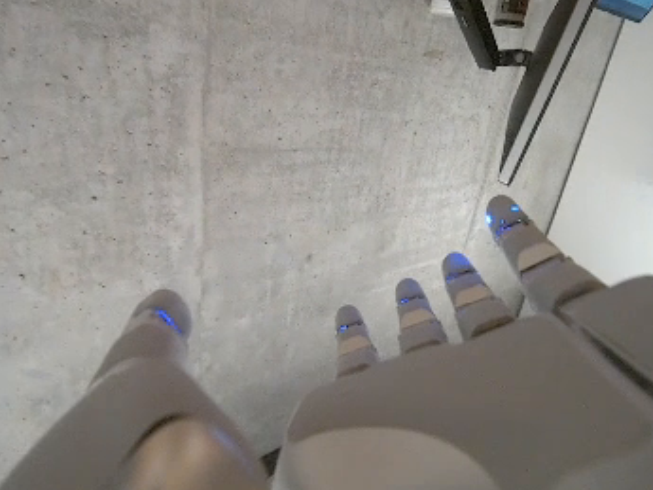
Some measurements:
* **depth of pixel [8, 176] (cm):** 69.3
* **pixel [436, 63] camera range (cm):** 118.7
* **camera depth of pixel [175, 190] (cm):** 87.1
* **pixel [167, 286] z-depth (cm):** 94.1
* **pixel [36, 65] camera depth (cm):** 65.9
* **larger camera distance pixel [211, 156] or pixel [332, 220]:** pixel [332, 220]
